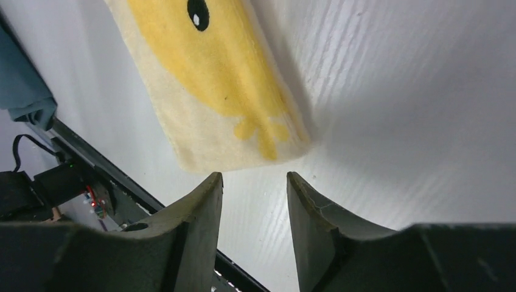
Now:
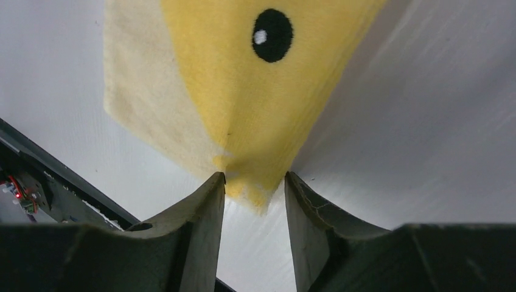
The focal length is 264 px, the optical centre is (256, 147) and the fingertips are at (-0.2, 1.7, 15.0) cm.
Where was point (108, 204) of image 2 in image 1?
[154, 205]
